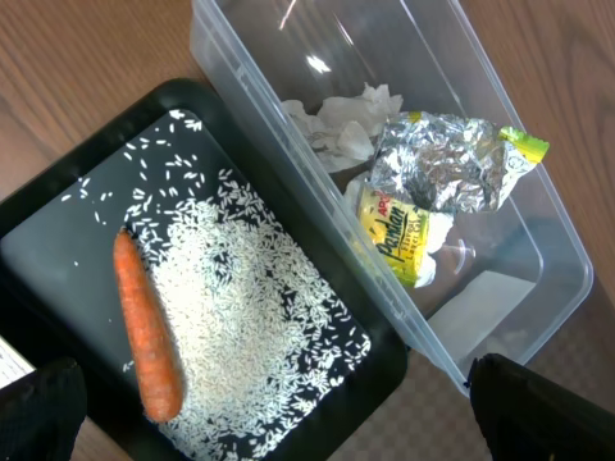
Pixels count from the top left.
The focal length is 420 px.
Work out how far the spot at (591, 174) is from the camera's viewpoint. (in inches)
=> Roughly 17.4 in.
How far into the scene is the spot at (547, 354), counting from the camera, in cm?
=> Roughly 43.0 cm.
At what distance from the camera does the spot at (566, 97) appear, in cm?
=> Roughly 42.4 cm.
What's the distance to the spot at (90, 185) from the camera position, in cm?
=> Roughly 26.6 cm.
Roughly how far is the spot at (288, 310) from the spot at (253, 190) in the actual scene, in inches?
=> Roughly 3.8 in.
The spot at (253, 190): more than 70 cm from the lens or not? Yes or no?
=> No.
